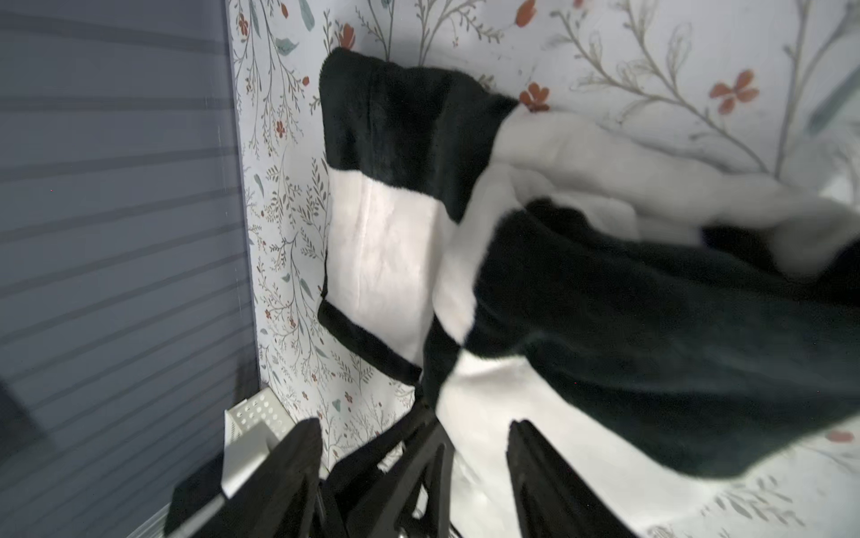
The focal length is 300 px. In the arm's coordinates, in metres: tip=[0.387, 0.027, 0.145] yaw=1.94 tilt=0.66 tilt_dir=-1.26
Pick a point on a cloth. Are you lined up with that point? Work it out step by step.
Cloth: at (616, 294)
Where the gripper would land if lowered straight down: (498, 343)
Error right in the picture ~ 0.037 m
Error up in the picture ~ 0.036 m
Picture right, in the arm's axes = (cos(yaw), sin(yaw)) = (cos(1.94), sin(1.94)) = (-0.361, 0.933)
Picture up, in the arm's axes = (-sin(yaw), cos(yaw)) = (-0.933, -0.361)
Move = error right * picture right + error up * picture up = 0.037 * (-0.361, 0.933) + 0.036 * (-0.933, -0.361) = (-0.047, 0.022) m
Target = tip + move = (0.387, 0.027) + (-0.047, 0.022) = (0.340, 0.049) m
Length of the move = sqrt((-0.047)**2 + 0.022**2) = 0.052 m
Lined up (within 0.02 m)? 0.052 >= 0.02, so no
